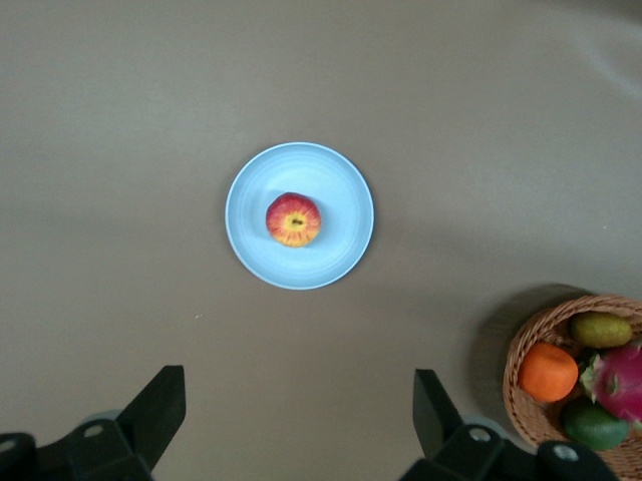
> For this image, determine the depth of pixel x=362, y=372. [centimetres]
58.8 centimetres
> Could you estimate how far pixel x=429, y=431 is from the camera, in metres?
0.126 metres
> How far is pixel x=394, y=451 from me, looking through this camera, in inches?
24.0 inches
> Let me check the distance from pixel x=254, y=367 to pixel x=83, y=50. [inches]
19.6 inches
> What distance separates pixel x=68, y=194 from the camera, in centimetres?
54.1 centimetres
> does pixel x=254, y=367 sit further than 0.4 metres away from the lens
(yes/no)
yes
